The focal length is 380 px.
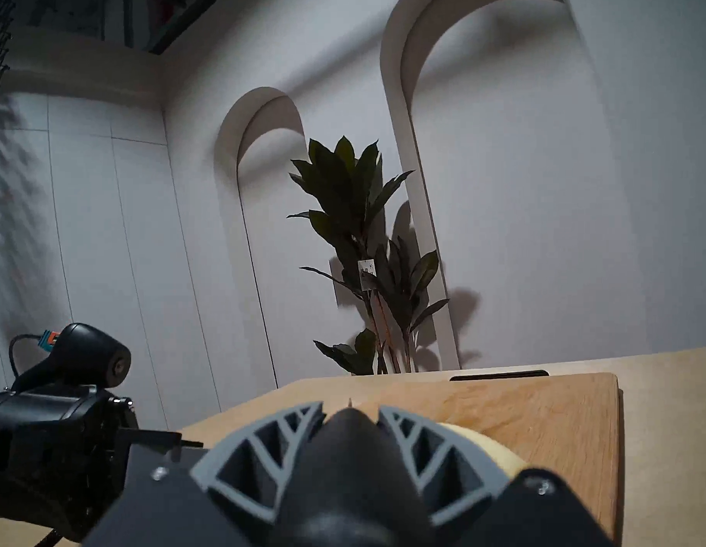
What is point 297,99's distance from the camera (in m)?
1.943

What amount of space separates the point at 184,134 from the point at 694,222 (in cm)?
279.8

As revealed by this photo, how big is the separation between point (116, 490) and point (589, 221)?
1.626m

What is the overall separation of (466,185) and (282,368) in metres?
1.587

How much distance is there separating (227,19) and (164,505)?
2.824m

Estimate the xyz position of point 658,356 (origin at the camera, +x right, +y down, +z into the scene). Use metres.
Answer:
(0.354, 0.092, 0.389)

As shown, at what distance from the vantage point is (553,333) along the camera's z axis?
1482mm

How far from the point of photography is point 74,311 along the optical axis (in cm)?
193.9

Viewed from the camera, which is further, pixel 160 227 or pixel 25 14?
pixel 25 14

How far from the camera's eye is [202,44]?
2386 millimetres

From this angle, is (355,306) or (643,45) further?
(355,306)

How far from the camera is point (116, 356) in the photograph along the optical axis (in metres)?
0.207

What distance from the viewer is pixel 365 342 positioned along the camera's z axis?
140.6cm

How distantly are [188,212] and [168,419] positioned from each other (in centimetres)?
137.7

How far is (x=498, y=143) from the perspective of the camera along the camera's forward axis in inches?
61.93

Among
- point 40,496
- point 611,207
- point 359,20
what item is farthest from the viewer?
point 359,20

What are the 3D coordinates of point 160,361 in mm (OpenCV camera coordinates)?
(-1212, 545, 2257)

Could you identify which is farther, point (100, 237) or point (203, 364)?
point (203, 364)

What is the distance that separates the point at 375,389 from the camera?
549 mm

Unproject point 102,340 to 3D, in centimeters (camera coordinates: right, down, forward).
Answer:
(-14.7, 3.8, 20.7)

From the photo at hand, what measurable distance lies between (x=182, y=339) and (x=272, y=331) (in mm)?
598

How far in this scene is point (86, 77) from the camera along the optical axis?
2.193 m

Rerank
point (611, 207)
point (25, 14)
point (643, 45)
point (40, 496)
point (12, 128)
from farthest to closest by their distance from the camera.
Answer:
point (25, 14)
point (12, 128)
point (611, 207)
point (643, 45)
point (40, 496)
